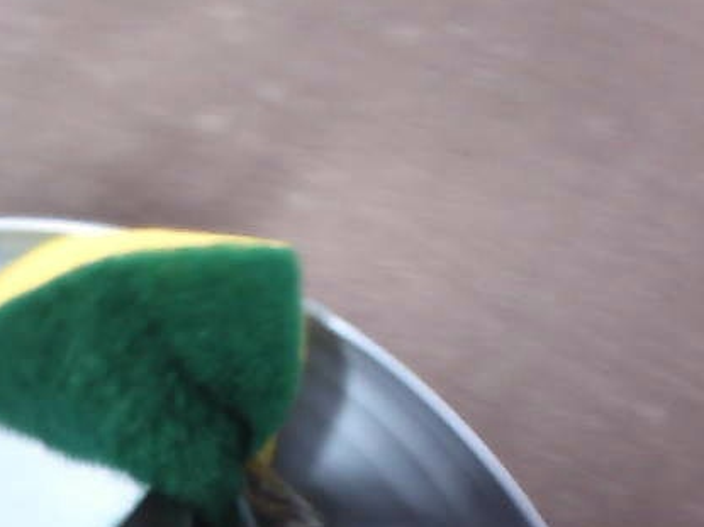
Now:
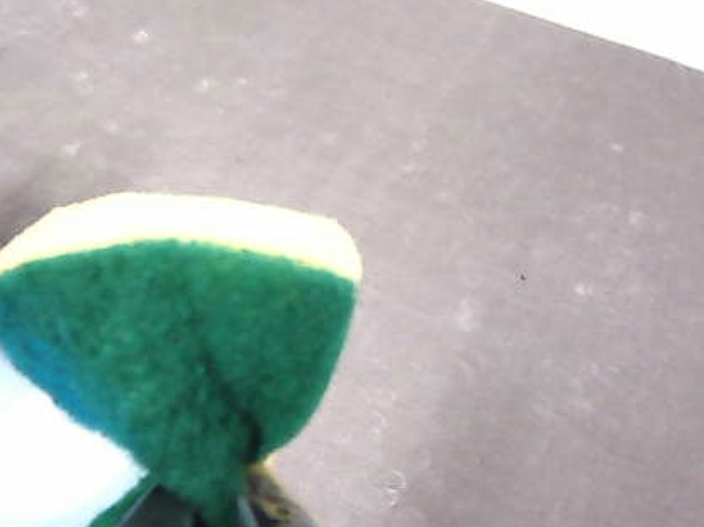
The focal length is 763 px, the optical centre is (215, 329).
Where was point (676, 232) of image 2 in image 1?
out of view
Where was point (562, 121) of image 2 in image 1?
out of view
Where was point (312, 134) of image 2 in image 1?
[580, 111]
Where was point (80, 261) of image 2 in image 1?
moved
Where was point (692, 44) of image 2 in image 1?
out of view
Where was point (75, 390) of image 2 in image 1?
moved
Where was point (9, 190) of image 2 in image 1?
[135, 173]
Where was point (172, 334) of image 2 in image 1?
moved
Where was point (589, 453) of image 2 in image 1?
out of view
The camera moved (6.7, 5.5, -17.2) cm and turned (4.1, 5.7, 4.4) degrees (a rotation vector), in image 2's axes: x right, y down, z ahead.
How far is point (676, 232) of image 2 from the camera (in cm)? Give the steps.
Same point in image 1: out of view, so can't triangulate
Depth ~ 55.6 cm
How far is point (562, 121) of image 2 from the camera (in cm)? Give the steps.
Same point in image 1: out of view, so can't triangulate
Depth ~ 61.7 cm
